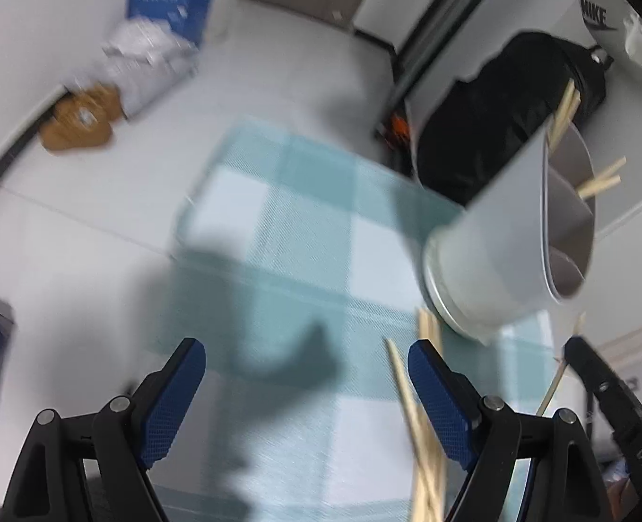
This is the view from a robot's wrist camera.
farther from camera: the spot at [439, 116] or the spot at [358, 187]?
The spot at [439, 116] is the farther one.
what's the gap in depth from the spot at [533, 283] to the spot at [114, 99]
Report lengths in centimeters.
About 42.4 cm further away.
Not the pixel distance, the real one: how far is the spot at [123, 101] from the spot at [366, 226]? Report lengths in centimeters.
Just about 81.9 cm.
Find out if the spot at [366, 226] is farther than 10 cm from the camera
Yes
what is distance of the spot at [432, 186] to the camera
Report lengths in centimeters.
Approximately 54.3 cm.
